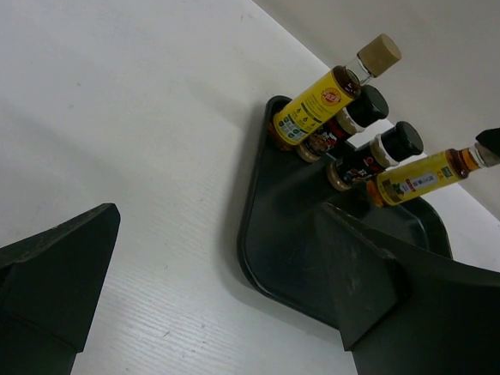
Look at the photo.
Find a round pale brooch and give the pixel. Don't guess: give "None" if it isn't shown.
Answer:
None
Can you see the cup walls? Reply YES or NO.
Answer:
NO.
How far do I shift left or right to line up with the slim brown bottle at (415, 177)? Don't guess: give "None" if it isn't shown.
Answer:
Right by 216 mm.
